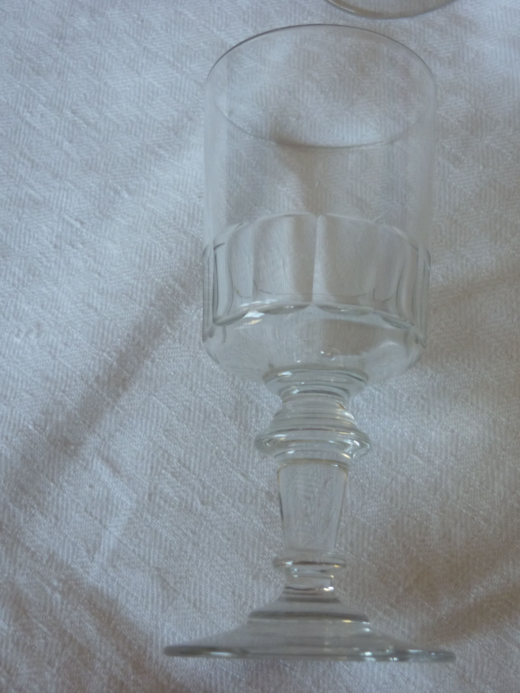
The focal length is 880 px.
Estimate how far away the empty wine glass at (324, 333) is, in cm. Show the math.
Endpoints: (328, 24), (308, 657)
Actual size ≈ 15.7 cm
Apparent size = sqrt((328 - 308)^2 + (657 - 24)^2) = 633 px
Depth = focal length * actual size / apparent size = 880 * 15.7 / 633 = 21.8 cm
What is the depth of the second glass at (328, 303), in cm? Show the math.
Endpoints: (312, 23), (312, 659)
Actual size ≈ 15.8 cm
Apparent size = 659 - 23 = 636 px
Depth = focal length * actual size / apparent size = 880 * 15.8 / 636 = 21.9 cm
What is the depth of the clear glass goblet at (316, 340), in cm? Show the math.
Endpoints: (312, 23), (312, 656)
Actual size ≈ 15.7 cm
Apparent size = 656 - 23 = 633 px
Depth = focal length * actual size / apparent size = 880 * 15.7 / 633 = 21.8 cm
